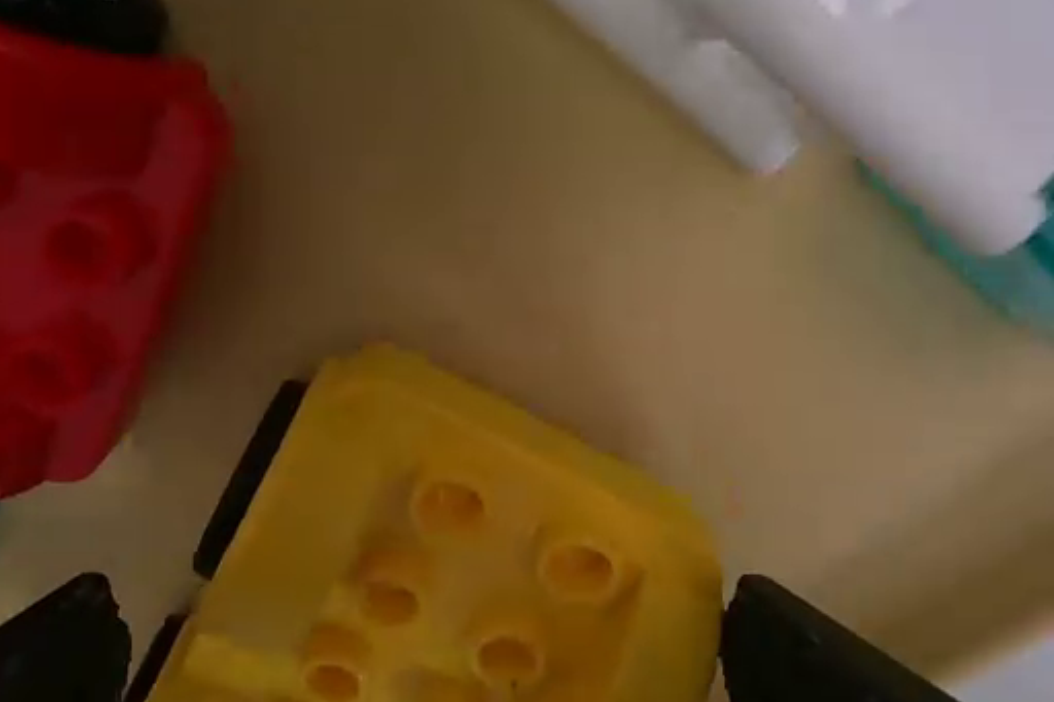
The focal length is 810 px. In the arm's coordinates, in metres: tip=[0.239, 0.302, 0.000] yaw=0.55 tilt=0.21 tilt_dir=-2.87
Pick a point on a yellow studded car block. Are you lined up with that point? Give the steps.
Yellow studded car block: pixel (418, 618)
Spot straight below the gripper: (416, 620)
Error right in the image ≈ 0.001 m
Error up in the image ≈ 0.002 m
Image right, in the arm's axes = (cos(yaw), sin(yaw)) = (cos(0.55), sin(0.55)) = (0.853, 0.523)
Image up, in the arm's axes = (-sin(yaw), cos(yaw)) = (-0.523, 0.853)
Move = error right × image right + error up × image up = 0.001 × (0.853, 0.523) + 0.002 × (-0.523, 0.853) = (0.000, 0.002) m
Goal = tip + move = (0.239, 0.302) + (0.000, 0.002) = (0.239, 0.304) m
Distance to move = √(0.000² + 0.002²) = 0.002 m
Lined up (within 0.02 m)? 0.002 < 0.02, so yes
